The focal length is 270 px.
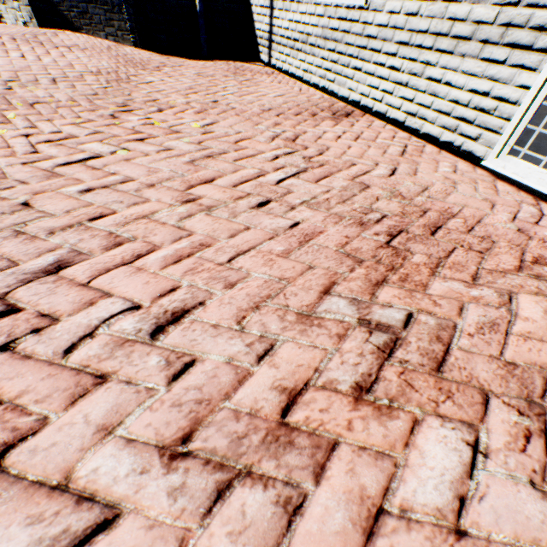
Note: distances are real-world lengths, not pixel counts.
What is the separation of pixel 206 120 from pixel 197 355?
9.25 feet

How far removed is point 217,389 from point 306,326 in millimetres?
464

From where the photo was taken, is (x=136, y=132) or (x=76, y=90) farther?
(x=76, y=90)

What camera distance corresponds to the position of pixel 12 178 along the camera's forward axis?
1.88m

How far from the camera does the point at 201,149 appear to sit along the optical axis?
8.12ft

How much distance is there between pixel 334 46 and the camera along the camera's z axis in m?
3.91

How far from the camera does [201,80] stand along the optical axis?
4227 millimetres

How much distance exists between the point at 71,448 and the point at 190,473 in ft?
1.25

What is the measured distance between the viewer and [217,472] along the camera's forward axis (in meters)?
0.84

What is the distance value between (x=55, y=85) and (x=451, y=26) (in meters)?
4.35

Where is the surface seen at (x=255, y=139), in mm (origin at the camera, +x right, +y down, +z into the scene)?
(-176, -1343, 2746)

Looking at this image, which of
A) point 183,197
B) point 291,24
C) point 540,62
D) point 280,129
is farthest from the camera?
point 291,24

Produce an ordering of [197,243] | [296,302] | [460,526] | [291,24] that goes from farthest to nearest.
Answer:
[291,24] → [197,243] → [296,302] → [460,526]

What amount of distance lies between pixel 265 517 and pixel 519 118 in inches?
129

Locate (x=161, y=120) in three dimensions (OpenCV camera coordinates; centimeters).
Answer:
(-118, -160, 287)

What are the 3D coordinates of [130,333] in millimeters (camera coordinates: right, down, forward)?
(-599, 252, 1144)

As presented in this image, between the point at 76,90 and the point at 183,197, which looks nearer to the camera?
the point at 183,197

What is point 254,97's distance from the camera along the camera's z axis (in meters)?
3.85

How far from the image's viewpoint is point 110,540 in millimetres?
720

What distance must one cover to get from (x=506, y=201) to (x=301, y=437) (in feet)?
8.48

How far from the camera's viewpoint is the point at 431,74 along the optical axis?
285cm

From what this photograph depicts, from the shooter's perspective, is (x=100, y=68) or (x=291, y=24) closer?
(x=100, y=68)

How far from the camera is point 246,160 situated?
7.87ft
